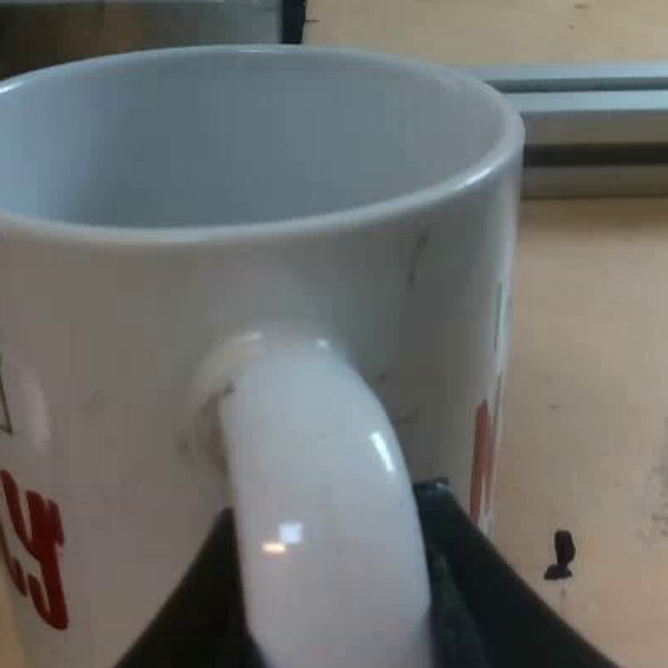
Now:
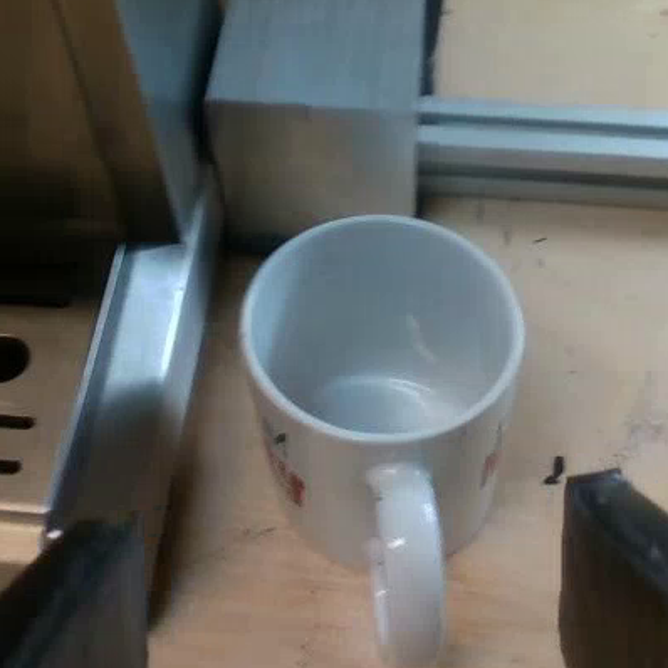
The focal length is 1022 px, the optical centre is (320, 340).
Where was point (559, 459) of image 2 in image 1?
[564, 535]
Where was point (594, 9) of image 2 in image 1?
[495, 8]
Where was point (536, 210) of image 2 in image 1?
hidden
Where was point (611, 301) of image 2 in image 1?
[593, 307]
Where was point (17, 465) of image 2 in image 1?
out of view
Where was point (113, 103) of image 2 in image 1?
out of view
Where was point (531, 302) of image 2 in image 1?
hidden
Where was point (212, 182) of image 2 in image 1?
out of view
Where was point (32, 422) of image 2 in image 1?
out of view
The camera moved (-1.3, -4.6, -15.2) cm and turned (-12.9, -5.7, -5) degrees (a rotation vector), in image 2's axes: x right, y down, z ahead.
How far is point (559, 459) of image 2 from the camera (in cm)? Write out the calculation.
In image 1: (564, 535)
Lens distortion: small
With the camera's turn undone = (564, 535) rotated by (12.9, 5.7, 5) degrees = (660, 330)
Disparity in y = 330 - 459 = -129 px
Pixels from centre = 330 - 340 = -10 px
Depth = (focal length · move down - pixels from centre · move ahead) / disparity = (1022 · (-4.6) - (-10) · (-15.2)) / (-129) = (-4701.2 - 152) / (-129) = -4853.2 / (-129) = 37.6 cm
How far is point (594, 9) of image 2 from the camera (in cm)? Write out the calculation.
In image 1: (495, 8)
Lens distortion: small
With the camera's turn undone = (495, 8) rotated by (12.9, 5.7, 5) degrees = (671, -260)
Disparity in y = -260 - 9 = -269 px
Pixels from centre = -260 - 340 = -600 px
Depth = (focal length · move down - pixels from centre · move ahead) / disparity = (1022 · (-4.6) - (-600) · (-15.2)) / (-269) = (-4701.2 - 9120) / (-269) = -13821.2 / (-269) = 51.4 cm
